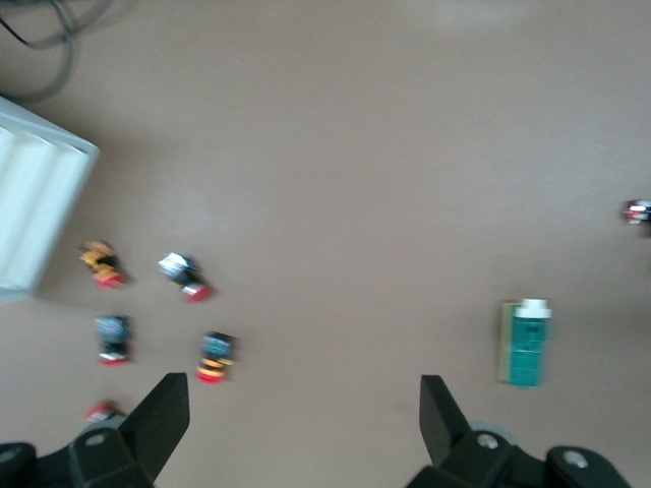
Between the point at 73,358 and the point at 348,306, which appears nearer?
the point at 348,306

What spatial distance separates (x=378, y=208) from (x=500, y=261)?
0.664 feet

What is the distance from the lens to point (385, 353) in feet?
2.03

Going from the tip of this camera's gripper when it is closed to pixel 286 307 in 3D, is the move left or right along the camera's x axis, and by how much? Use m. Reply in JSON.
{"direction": "left", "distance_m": 0.057}

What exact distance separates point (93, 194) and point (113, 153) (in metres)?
0.08

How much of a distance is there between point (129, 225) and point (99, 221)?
0.179 feet

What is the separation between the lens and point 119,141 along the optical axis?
25.26 inches

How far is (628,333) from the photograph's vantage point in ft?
1.93

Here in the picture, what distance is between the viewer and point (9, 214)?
0.57m

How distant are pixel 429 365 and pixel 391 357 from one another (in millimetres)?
61

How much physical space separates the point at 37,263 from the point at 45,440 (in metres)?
0.31

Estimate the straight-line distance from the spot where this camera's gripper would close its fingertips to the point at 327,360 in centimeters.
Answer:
47.8

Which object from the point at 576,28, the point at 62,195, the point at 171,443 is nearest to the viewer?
the point at 171,443

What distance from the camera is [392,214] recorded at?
0.61 meters

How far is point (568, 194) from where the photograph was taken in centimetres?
58.6

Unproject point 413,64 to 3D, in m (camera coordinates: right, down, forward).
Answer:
(0.129, -0.279, 0.595)

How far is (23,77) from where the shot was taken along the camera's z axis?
651 millimetres

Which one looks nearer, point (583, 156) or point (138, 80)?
point (583, 156)

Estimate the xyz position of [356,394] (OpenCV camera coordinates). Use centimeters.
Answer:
(4.4, 23.4, 62.7)

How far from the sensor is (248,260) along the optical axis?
2.073ft

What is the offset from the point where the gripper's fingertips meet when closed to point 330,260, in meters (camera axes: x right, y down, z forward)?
(0.012, -0.043, 0.456)

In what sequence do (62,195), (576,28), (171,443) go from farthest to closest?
(62,195), (576,28), (171,443)

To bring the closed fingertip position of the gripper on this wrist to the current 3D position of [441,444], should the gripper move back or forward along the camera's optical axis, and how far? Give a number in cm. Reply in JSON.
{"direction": "back", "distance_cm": 4.2}

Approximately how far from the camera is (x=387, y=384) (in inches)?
24.48

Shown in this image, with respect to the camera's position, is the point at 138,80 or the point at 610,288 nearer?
the point at 610,288

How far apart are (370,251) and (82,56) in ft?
1.86

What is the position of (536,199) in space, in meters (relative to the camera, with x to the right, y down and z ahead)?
(0.313, -0.073, 0.590)
